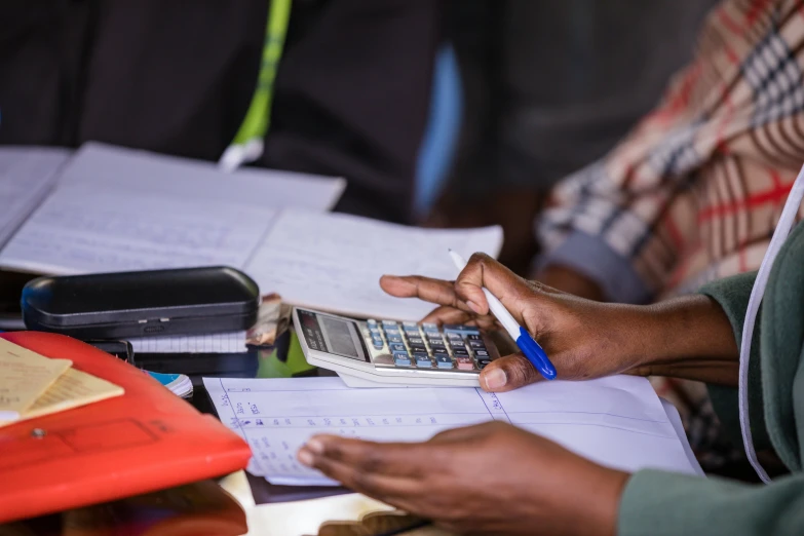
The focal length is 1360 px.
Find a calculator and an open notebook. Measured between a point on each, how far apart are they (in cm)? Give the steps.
Calculator: pixel (393, 350), depth ≈ 102.9 cm
Open notebook: pixel (429, 413), depth ≈ 97.5 cm
Difference across the image ≈ 4.9 cm
Depth difference = 102.9 − 97.5 = 5.4 cm
Distance = √(difference across the image² + depth difference²) = √(4.9² + 5.4²) = 7.3 cm
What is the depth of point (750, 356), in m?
1.083
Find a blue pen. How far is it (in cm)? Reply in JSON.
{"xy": [514, 330], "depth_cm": 102.7}
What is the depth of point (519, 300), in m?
1.061
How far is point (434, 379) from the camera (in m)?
1.012
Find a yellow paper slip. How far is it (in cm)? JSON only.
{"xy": [72, 393], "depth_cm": 90.2}
